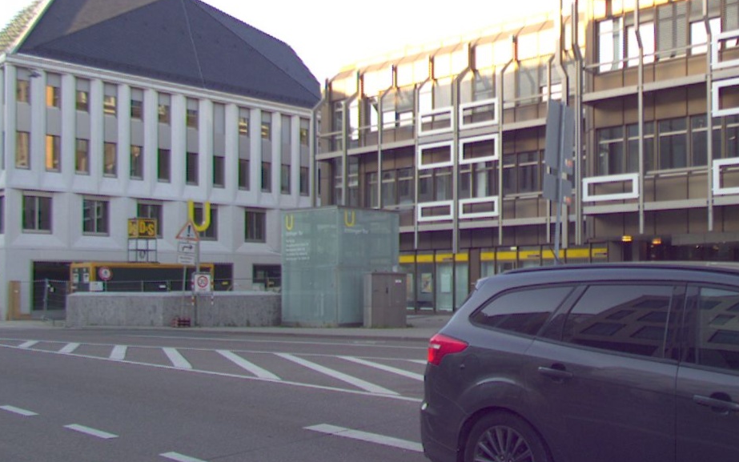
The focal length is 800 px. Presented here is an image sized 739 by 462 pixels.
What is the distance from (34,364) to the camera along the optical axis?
15.1m

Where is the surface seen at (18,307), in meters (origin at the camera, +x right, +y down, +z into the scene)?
(-17.48, 3.80, 43.78)

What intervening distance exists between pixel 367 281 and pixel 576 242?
32.5 ft

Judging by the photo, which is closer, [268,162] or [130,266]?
[130,266]

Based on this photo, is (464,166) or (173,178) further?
(173,178)

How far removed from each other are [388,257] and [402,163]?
11656 millimetres

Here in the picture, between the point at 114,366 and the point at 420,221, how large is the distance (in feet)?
79.2

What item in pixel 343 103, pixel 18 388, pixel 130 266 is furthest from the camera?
pixel 130 266

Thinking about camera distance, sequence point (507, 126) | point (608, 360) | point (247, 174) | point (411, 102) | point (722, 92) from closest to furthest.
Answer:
point (608, 360) < point (722, 92) < point (507, 126) < point (411, 102) < point (247, 174)

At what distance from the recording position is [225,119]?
52018 millimetres

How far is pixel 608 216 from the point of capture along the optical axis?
92.8ft

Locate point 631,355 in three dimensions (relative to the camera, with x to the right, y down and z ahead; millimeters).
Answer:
(1327, 618, 3902)

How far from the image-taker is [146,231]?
138ft

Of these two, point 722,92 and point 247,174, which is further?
point 247,174

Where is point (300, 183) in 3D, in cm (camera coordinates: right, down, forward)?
(-445, -303, 5525)

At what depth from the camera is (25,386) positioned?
1187 cm

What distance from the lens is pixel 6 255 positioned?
43762 mm

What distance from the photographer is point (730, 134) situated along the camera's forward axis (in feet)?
94.6

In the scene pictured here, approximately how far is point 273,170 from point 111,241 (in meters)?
11.3

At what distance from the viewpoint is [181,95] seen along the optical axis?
50005 millimetres

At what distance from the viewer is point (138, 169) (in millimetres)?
48548

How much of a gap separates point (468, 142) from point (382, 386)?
25904 mm

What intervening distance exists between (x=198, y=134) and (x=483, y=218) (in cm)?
2278
